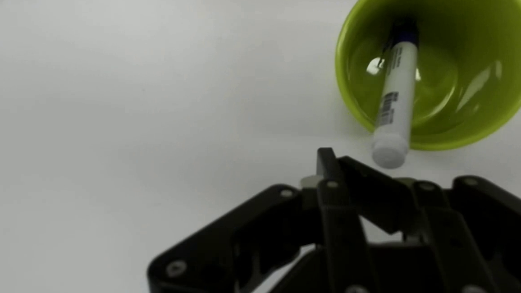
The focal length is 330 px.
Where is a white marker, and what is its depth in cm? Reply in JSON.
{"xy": [391, 135], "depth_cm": 13.4}
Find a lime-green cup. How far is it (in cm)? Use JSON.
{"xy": [480, 20], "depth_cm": 17.3}
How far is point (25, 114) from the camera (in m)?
0.310
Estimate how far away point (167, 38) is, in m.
0.277
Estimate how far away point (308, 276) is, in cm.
8.5
